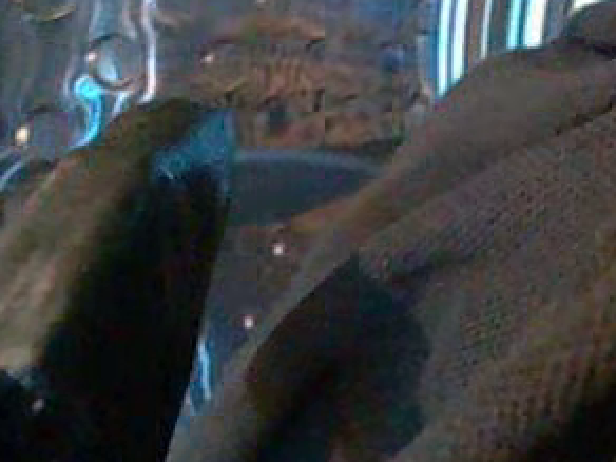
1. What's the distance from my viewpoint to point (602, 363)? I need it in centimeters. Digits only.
6.1
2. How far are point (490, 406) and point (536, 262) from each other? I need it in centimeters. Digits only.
2.3
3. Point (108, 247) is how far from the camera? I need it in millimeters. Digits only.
69
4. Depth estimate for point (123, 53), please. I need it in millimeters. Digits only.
351
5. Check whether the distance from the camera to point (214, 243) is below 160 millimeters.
Yes.
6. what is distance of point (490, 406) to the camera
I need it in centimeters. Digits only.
6.6
